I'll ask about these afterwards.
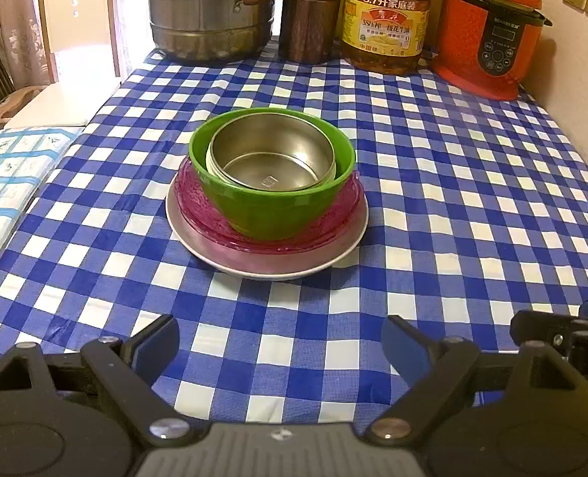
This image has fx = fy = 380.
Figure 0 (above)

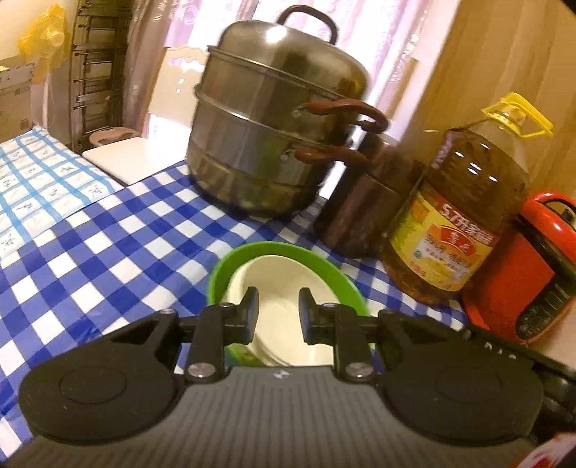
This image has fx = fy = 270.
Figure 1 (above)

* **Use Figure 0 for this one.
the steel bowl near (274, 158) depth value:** 15 inches.
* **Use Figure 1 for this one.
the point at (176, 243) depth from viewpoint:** 13 inches.
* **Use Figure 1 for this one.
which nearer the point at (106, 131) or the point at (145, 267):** The point at (145, 267).
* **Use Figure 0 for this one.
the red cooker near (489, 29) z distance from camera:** 22 inches.
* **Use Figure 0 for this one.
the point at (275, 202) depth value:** 12 inches.
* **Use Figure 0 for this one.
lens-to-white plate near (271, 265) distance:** 13 inches.
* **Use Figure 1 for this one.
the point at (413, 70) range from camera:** 25 inches.
